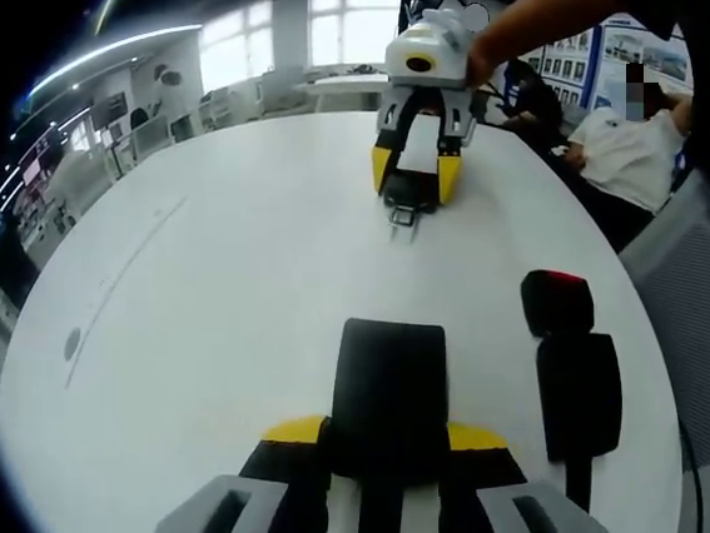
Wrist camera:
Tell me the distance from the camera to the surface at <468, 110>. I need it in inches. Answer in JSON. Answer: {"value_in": 8.7}
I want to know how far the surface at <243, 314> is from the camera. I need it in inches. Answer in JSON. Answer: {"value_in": 6.8}
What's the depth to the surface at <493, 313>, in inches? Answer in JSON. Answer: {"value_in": 6.4}
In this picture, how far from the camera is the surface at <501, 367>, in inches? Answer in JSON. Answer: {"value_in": 5.3}
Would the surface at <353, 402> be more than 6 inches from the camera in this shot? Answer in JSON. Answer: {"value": false}
